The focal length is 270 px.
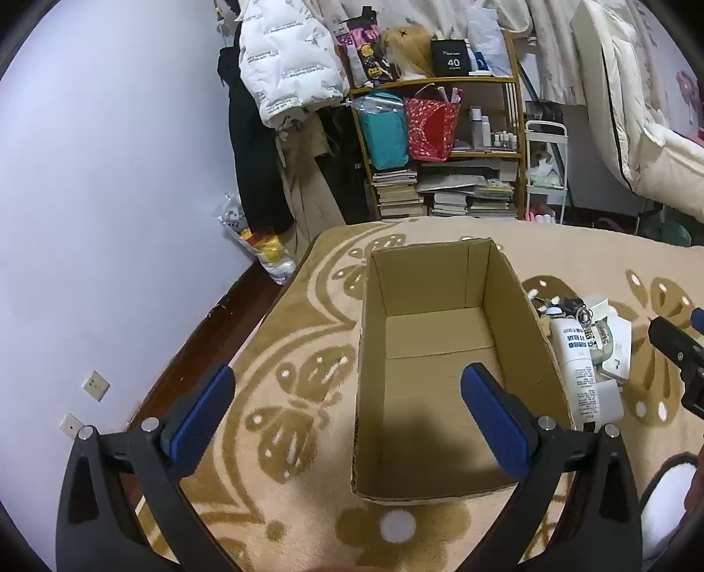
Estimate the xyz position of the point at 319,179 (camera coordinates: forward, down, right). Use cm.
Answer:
(107.0, -45.2, -11.9)

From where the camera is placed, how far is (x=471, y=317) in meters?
0.33

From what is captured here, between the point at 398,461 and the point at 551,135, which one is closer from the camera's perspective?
the point at 398,461

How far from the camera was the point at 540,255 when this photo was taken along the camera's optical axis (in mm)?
387

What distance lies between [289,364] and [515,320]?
0.953 feet

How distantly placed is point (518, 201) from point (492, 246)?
3.307ft

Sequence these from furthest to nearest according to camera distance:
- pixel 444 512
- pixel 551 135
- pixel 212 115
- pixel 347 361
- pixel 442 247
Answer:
1. pixel 212 115
2. pixel 551 135
3. pixel 347 361
4. pixel 442 247
5. pixel 444 512

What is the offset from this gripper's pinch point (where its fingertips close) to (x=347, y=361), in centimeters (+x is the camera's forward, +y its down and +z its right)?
(21.1, 6.1, -0.1)

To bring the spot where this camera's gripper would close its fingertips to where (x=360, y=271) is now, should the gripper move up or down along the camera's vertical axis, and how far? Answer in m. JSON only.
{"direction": "up", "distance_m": 0.064}

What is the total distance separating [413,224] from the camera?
570 mm

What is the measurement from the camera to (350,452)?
0.24 meters

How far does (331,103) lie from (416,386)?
36.67 inches

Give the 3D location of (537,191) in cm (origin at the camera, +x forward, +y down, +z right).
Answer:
(88.3, -40.2, 79.3)

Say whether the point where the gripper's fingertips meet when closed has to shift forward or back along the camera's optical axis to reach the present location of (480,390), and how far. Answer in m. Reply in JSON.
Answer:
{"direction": "back", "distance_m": 0.045}

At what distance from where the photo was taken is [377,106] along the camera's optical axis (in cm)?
86.8

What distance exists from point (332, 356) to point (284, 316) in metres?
0.14

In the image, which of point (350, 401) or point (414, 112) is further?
point (414, 112)

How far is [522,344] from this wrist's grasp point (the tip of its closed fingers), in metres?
0.17

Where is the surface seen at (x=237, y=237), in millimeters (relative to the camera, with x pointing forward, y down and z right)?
(1102, -219, -482)

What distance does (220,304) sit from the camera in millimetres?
1159

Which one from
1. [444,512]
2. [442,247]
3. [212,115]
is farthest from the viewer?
[212,115]

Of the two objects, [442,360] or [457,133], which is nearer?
[442,360]

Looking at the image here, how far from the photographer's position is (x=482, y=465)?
0.623 ft

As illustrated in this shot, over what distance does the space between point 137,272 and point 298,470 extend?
0.94 meters

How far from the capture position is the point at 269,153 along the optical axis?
92.4 cm

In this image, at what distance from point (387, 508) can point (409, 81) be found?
1.19 meters

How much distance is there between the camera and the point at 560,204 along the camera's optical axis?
1053mm
